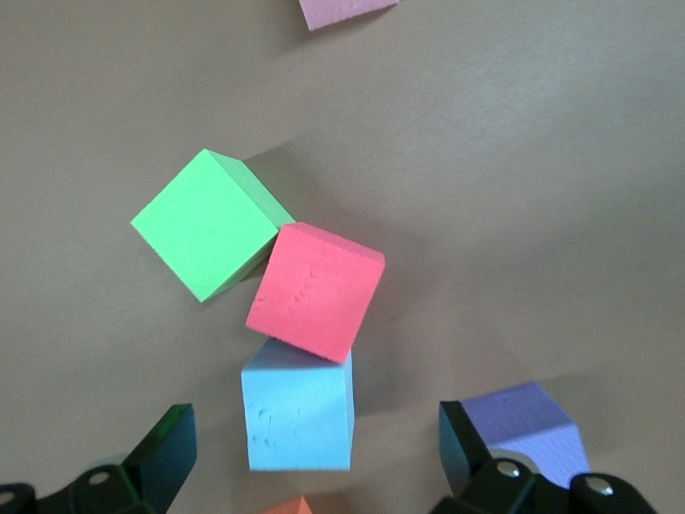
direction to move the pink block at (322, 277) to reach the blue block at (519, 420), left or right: right
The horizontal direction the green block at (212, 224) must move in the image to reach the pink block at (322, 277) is right.
